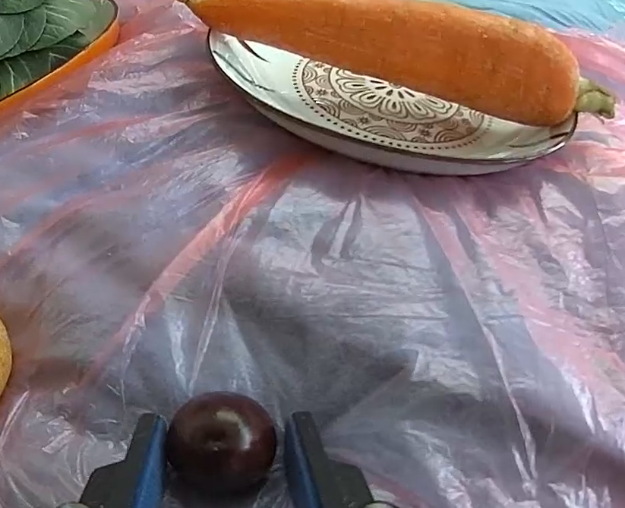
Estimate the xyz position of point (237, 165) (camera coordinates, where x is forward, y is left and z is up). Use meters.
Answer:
(0.175, 0.028, 0.034)

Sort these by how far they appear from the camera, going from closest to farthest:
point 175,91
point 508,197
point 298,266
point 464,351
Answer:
1. point 464,351
2. point 298,266
3. point 508,197
4. point 175,91

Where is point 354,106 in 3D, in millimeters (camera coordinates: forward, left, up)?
(225, -23, 73)

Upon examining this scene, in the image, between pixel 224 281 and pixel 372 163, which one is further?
pixel 372 163

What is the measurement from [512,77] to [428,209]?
3.18 inches

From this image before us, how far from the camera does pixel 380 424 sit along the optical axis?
4.40 inches

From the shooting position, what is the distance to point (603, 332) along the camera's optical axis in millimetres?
132

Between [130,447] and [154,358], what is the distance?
0.120ft

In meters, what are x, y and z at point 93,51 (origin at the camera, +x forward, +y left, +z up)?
(0.211, 0.110, 0.111)

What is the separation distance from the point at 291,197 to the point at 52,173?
97 mm

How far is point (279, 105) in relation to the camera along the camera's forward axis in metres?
0.18

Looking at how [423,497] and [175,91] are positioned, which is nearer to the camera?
[423,497]

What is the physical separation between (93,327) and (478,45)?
18.7 centimetres

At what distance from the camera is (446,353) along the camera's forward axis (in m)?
0.12

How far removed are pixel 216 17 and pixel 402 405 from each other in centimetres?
19.2

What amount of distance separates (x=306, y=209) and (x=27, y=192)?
109mm

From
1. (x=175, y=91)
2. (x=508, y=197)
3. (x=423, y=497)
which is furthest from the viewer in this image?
(x=175, y=91)

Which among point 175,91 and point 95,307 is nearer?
point 95,307

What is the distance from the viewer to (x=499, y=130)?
20.5 centimetres

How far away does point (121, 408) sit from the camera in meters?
0.12

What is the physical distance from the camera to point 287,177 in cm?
17.2

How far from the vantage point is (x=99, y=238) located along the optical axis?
0.491 feet

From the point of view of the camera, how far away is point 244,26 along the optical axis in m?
0.20
